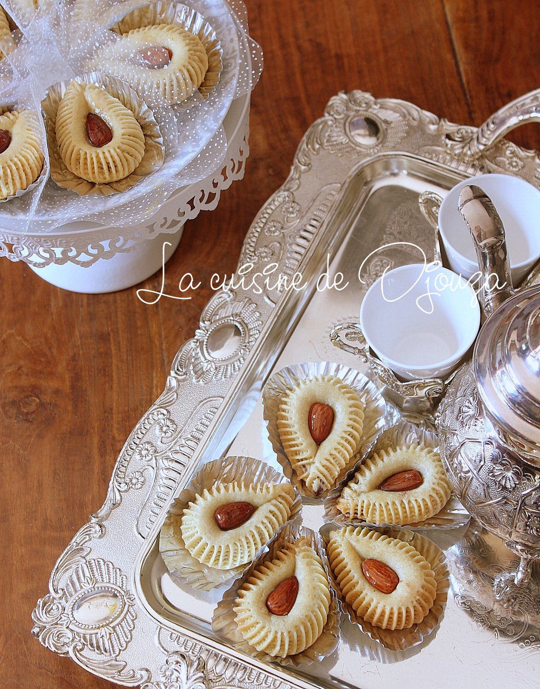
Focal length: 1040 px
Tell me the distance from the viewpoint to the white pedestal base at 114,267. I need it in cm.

60.2 centimeters

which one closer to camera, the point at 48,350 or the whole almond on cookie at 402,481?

the whole almond on cookie at 402,481

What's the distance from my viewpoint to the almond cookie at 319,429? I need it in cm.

53.8 centimeters

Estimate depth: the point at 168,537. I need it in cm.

52.6 centimeters

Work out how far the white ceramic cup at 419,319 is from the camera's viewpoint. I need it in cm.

57.2 centimeters

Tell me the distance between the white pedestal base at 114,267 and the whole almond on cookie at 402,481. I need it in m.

0.208 meters

